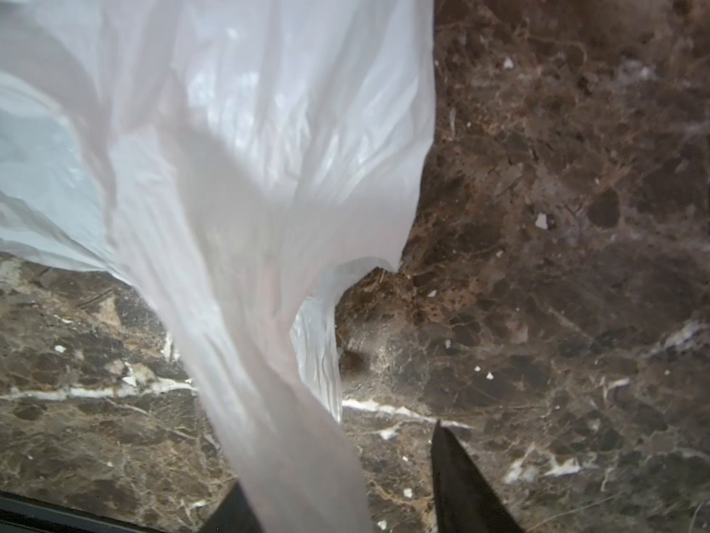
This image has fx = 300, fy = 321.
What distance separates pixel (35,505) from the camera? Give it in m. 0.182
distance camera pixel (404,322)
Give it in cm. 15.6
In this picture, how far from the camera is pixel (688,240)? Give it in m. 0.146
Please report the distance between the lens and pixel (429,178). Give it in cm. 14.3
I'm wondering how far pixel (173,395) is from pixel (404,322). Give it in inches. 5.3
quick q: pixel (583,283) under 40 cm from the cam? Yep.
